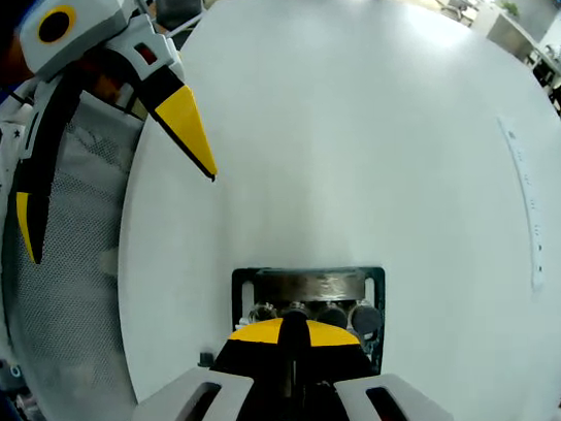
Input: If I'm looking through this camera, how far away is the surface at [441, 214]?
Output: The surface at [441, 214] lies at roughly 18.8 centimetres from the camera.
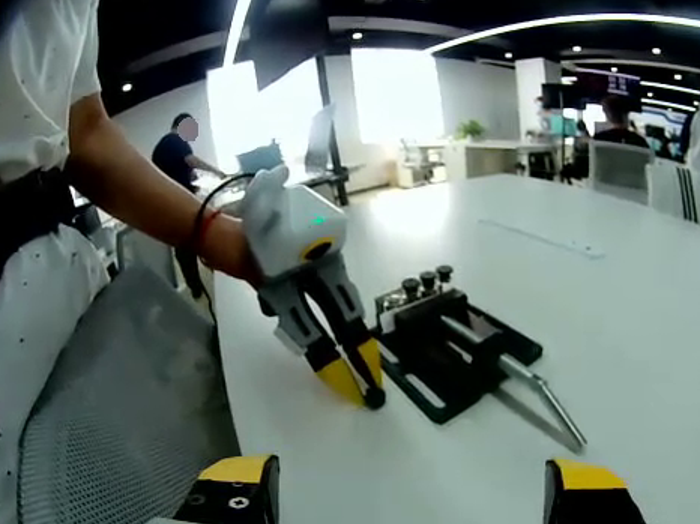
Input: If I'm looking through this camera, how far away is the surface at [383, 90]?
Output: The surface at [383, 90] lies at roughly 440.6 centimetres from the camera.
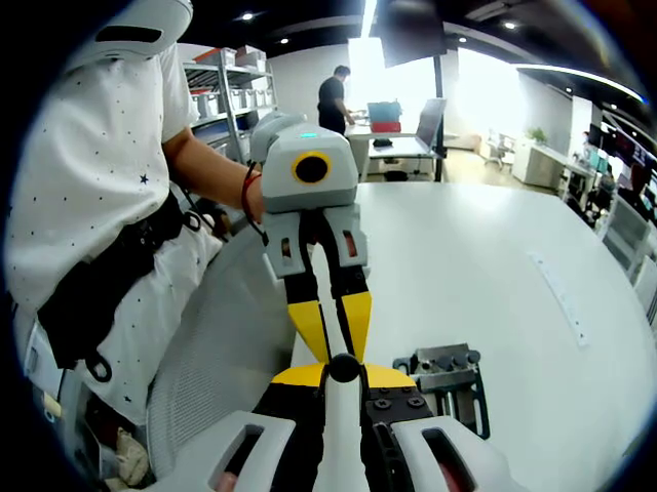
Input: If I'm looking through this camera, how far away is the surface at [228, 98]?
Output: The surface at [228, 98] lies at roughly 133.3 centimetres from the camera.
